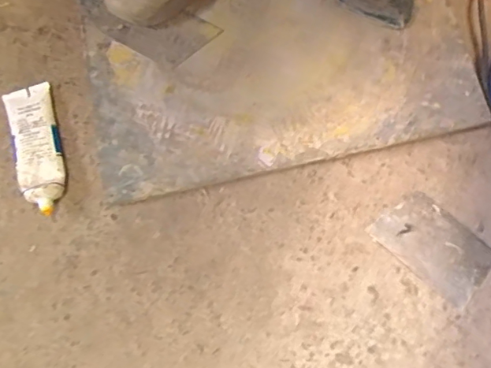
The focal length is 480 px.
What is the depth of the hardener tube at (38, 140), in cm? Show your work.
Edge pixels: (25, 88), (48, 215)
True size: about 14.0 cm
Apparent size = sqrt((48 - 25)^2 + (215 - 88)^2) = 129 px
Distance from the camera = focal length * true size / apparent size = 480 * 14.0 / 129 = 52.1 cm
